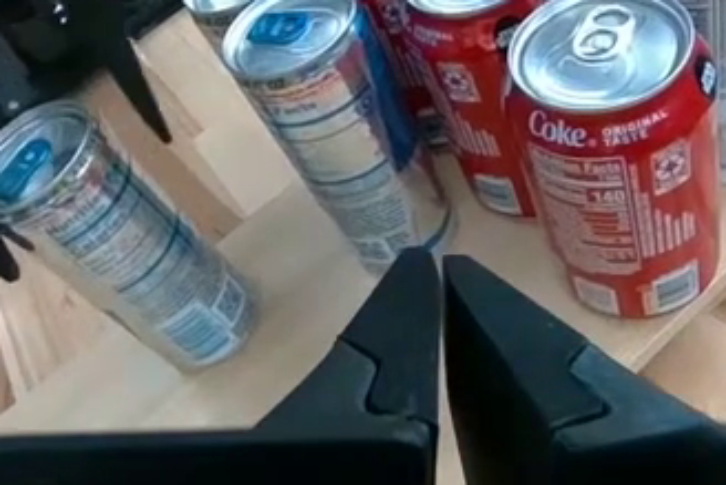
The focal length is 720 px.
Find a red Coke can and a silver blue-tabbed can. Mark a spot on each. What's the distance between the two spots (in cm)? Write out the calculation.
Red Coke can: pixel (609, 100), depth ≈ 20.1 cm
Silver blue-tabbed can: pixel (54, 184), depth ≈ 25.0 cm
Gap in the image plane ≈ 18.0 cm
Depth gap = 25.0 − 20.1 = 4.9 cm
Total distance = √(gap in the image plane² + depth gap²) = √(18.0² + 4.9²) = 18.7 cm
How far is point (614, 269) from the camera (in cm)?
25.0
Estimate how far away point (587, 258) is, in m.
0.252
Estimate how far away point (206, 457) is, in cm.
3.4
